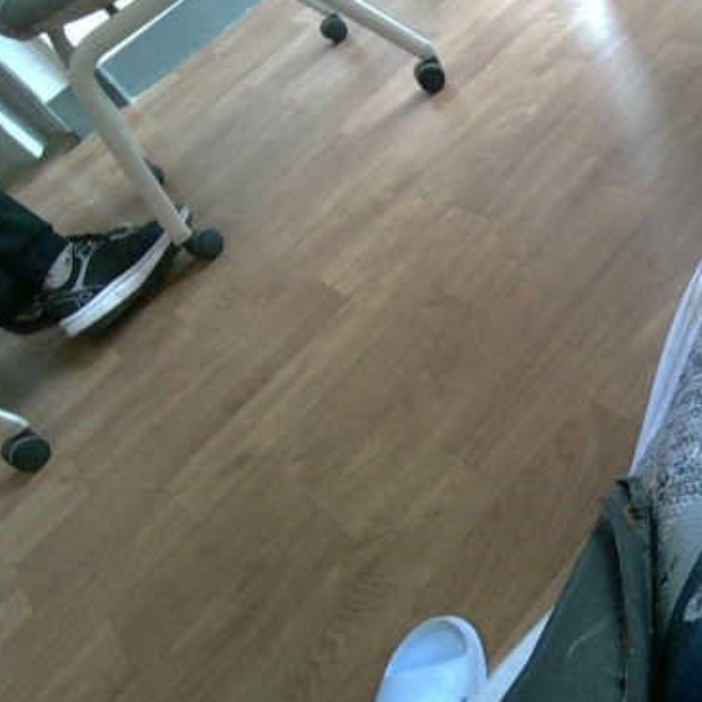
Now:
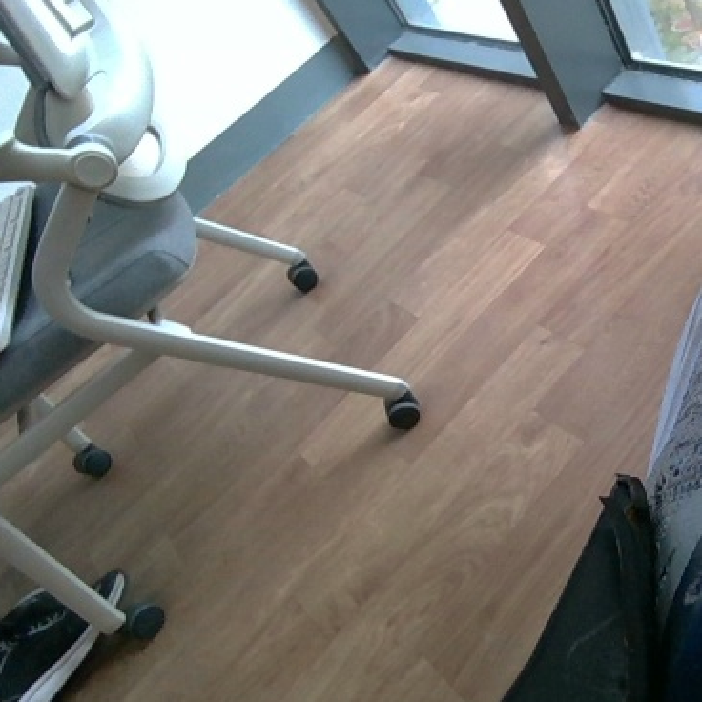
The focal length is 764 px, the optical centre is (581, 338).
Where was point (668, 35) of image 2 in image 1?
hidden
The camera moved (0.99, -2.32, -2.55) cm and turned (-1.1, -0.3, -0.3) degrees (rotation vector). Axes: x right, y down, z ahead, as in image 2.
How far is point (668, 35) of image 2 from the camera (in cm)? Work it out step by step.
Same point in image 1: hidden, so can't triangulate
Depth ≈ 144.5 cm
